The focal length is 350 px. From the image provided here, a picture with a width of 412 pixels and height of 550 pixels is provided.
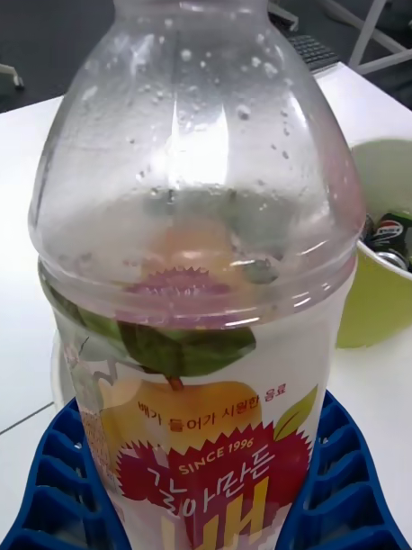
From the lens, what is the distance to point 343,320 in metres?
0.43

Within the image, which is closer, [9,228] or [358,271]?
[358,271]

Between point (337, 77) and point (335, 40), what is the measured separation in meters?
2.22

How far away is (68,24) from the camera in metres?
2.28

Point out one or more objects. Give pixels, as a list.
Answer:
- clear bottle (199,254)

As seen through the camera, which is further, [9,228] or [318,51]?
[318,51]

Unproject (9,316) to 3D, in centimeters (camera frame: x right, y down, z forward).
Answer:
(-26.6, 5.6, 47.6)

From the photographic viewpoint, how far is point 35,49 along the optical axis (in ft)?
6.91

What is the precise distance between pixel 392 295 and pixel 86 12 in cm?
291.8

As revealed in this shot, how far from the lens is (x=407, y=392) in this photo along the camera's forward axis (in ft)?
1.58

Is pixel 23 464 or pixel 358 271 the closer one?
pixel 358 271

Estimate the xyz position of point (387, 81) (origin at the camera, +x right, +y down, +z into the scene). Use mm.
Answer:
(1229, -1313, 2365)

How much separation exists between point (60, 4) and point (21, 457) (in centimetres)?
302.5

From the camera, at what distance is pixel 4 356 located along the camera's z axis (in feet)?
1.47

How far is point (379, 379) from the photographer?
49.1 cm

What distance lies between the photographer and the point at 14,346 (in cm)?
45.6

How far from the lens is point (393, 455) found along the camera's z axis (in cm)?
44.1

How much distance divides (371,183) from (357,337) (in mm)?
203
